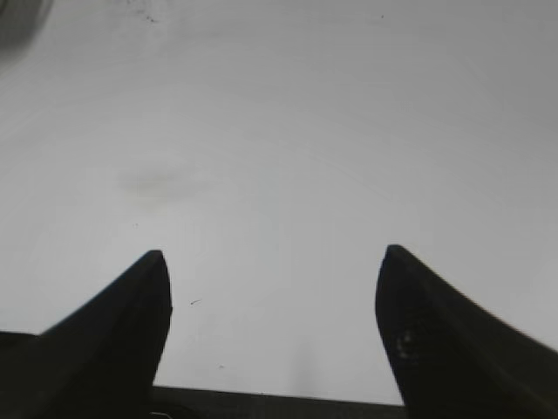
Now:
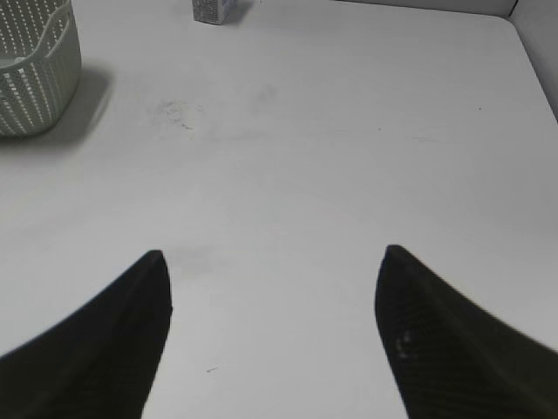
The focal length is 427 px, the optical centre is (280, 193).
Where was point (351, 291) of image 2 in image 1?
[344, 213]
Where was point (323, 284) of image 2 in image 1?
[314, 207]
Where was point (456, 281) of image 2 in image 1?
[457, 199]
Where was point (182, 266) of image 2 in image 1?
[158, 192]
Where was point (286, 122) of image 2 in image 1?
[270, 11]
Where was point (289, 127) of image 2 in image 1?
[274, 18]
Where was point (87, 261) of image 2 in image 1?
[52, 188]
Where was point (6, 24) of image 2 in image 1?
out of view
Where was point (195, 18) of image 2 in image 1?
out of view
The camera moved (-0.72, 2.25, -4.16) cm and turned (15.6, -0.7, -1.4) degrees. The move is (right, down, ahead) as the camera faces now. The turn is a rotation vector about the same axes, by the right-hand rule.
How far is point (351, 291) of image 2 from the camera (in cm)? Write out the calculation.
Match in image 1: (344, 213)
Lens distortion: small
With the camera's turn undone = (344, 213) rotated by (-15.6, 0.7, 1.4) degrees = (351, 336)
Parallax in y = 336 - 291 = 45 px
Pixels from centre = 336 - 193 = 143 px
Depth = (focal length · move down - pixels from centre · move ahead) / parallax = (427 · 2.25 - 143 · (-4.16)) / 45 = (960.75 - (-594.88)) / 45 = 1555.63 / 45 = 34.6 cm
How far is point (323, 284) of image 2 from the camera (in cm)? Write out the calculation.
Match in image 1: (314, 207)
Lens distortion: small
With the camera's turn undone = (314, 207) rotated by (-15.6, 0.7, 1.4) degrees = (319, 328)
Parallax in y = 328 - 284 = 44 px
Pixels from centre = 328 - 193 = 135 px
Depth = (focal length · move down - pixels from centre · move ahead) / parallax = (427 · 2.25 - 135 · (-4.16)) / 44 = (960.75 - (-561.6)) / 44 = 1522.35 / 44 = 34.6 cm
